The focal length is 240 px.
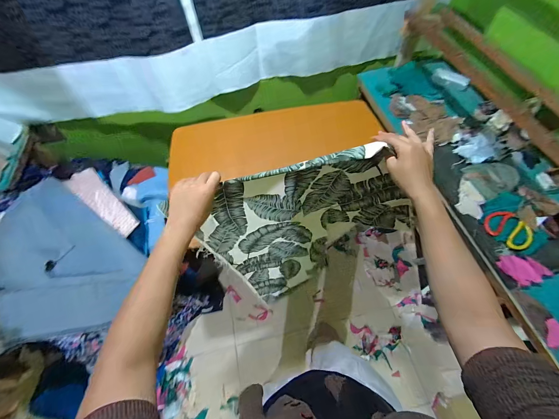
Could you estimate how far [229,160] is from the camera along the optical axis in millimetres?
932

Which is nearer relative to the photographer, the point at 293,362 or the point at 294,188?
the point at 294,188

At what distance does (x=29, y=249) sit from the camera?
28.56 inches

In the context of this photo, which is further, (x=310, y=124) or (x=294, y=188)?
(x=310, y=124)

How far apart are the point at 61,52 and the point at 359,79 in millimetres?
1183

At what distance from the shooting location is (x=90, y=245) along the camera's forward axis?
788mm

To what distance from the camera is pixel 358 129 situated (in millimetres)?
842

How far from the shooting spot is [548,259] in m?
0.708

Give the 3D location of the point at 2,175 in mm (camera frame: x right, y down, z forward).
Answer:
(-972, -119, 850)

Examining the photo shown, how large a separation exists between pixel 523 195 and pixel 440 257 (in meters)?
0.703

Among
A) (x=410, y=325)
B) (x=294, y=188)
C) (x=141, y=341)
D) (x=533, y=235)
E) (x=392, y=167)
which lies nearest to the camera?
(x=141, y=341)

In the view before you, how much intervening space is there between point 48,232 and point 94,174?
0.774 ft

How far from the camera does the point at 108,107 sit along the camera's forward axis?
3.388 feet

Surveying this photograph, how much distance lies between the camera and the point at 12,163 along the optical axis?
0.898 m

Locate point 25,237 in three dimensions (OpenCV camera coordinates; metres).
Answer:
(-0.767, 0.086, 0.732)

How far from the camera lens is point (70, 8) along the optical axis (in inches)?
29.19

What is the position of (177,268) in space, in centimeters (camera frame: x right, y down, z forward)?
(-15.0, 8.7, 35.8)

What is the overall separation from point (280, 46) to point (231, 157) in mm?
517

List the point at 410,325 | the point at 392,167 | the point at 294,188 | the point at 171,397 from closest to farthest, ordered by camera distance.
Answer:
1. the point at 392,167
2. the point at 294,188
3. the point at 171,397
4. the point at 410,325

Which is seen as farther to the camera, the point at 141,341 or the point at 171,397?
the point at 171,397

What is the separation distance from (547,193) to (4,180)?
1.857m

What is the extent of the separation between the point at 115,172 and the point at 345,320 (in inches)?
46.59

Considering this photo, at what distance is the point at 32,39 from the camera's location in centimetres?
79.9
